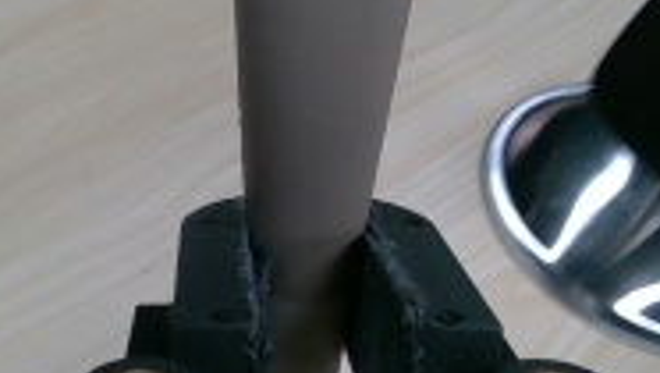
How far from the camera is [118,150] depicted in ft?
1.051

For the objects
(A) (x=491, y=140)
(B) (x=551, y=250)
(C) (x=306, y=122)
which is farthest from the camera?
(A) (x=491, y=140)

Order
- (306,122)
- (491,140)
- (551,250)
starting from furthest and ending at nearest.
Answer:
(491,140) > (551,250) > (306,122)

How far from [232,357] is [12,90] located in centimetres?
29.5

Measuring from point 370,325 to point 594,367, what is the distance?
221 millimetres

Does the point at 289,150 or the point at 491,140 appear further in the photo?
the point at 491,140

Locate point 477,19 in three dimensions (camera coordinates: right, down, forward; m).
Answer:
(0.075, -0.086, 0.417)

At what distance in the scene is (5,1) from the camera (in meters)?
0.370

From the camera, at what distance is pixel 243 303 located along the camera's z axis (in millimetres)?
80

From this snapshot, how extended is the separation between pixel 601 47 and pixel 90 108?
260 millimetres

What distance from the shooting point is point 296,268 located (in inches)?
3.76

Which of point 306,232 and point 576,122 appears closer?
point 306,232

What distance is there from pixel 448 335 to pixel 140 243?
0.232 m

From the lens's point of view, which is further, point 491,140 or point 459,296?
point 491,140

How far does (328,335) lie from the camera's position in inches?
4.22

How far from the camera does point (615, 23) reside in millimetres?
434

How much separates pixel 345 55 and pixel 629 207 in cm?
28.4

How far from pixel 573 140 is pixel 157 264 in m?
0.190

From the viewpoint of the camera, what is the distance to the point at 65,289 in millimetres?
273

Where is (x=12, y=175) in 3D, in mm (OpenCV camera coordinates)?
(-130, -5, 303)

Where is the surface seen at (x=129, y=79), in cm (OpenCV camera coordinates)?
(-9.3, -4.9, 34.9)

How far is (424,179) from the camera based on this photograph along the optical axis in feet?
1.106

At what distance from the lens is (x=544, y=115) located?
367mm
